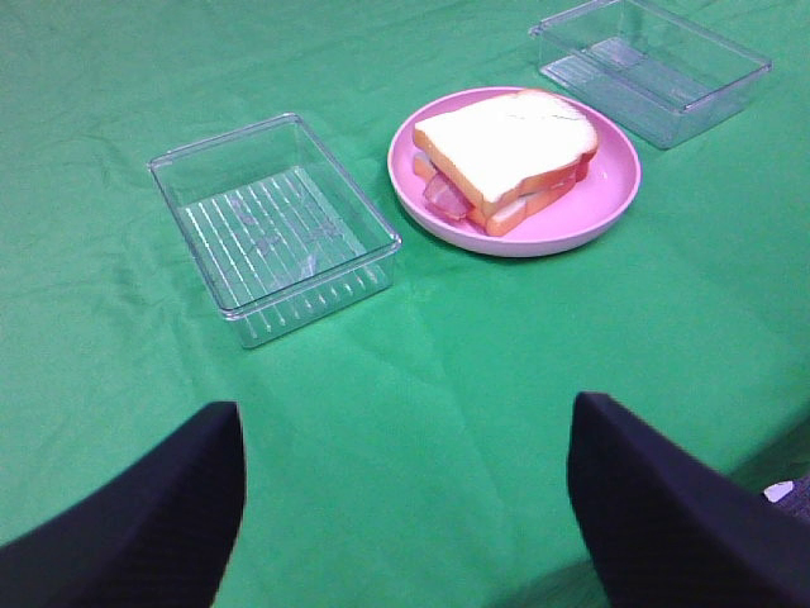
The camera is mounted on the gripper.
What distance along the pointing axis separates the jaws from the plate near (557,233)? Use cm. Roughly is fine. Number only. 38
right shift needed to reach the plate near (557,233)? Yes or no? Yes
